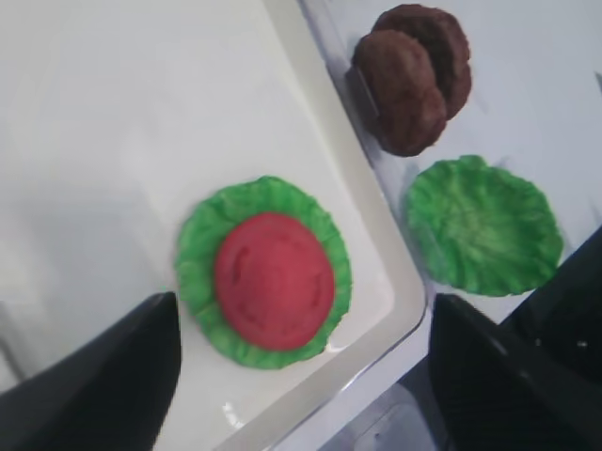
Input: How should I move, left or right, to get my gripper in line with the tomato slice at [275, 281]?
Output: left
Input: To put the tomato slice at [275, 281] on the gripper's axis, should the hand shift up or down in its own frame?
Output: down
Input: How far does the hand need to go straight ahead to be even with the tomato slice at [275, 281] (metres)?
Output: 0.119
